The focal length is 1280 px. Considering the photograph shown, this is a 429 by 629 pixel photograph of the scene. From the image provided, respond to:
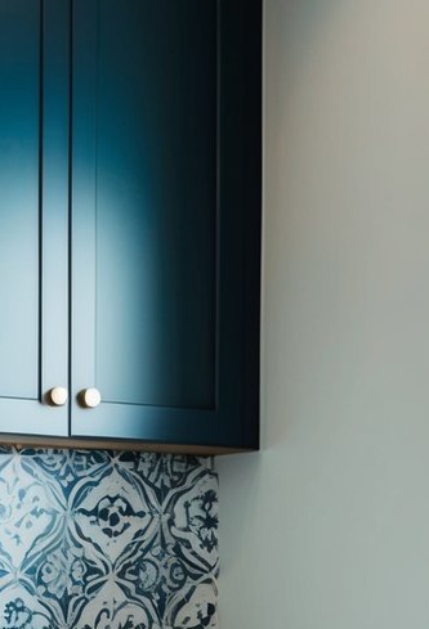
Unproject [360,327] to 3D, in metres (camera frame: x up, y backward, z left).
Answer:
(-0.02, -2.22, -0.25)

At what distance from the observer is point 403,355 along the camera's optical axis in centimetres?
210

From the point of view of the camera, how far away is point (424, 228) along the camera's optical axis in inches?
81.9

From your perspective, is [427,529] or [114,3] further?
[114,3]

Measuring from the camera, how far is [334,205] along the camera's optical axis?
2320 millimetres

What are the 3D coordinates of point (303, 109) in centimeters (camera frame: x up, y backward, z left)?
(38, -244, -16)

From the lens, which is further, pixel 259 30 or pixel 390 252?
pixel 259 30

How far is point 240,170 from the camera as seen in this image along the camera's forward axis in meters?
2.53

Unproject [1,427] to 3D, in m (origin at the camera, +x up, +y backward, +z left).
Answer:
(-0.19, -2.16, 0.36)

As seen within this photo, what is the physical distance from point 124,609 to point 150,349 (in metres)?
0.52

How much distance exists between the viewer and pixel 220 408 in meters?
2.43

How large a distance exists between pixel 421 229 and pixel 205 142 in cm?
57

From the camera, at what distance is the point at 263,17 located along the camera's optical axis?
2.61 m

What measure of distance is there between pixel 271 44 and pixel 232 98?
135 millimetres

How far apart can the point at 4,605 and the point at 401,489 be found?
770mm

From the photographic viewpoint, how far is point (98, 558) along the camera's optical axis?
242cm

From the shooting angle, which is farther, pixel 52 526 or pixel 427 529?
pixel 52 526

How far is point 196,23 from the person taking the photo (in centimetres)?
251

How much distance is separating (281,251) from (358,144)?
287mm

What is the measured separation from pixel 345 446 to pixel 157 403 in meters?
0.36

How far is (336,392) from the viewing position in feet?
7.42
